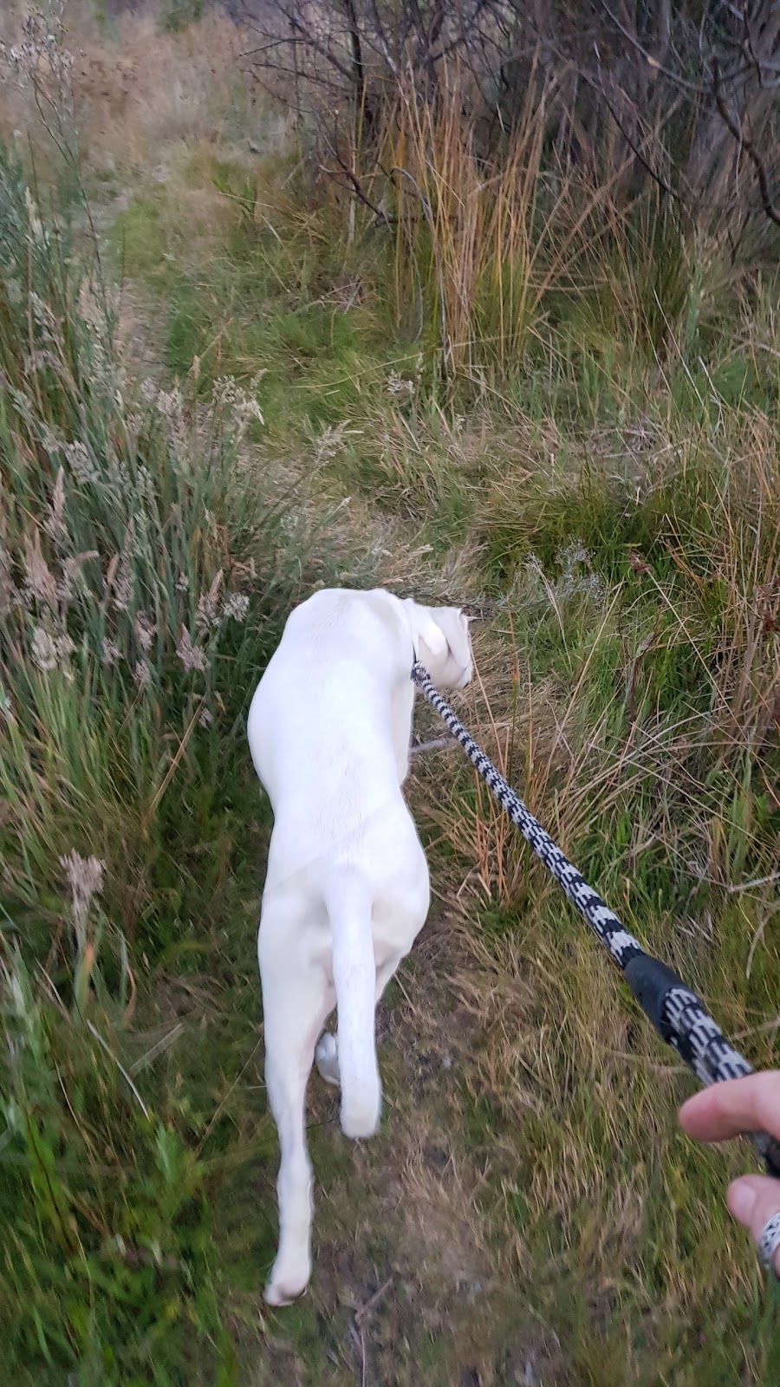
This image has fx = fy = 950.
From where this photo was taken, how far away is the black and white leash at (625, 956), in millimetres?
About 829 millimetres.
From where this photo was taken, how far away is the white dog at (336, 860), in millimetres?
About 975 millimetres.
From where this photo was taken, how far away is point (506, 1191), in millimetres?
About 1165 millimetres.
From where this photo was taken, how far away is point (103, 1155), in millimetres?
About 1042 millimetres.
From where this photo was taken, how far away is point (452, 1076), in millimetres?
About 1290 millimetres.
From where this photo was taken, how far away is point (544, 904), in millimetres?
About 1373 millimetres.
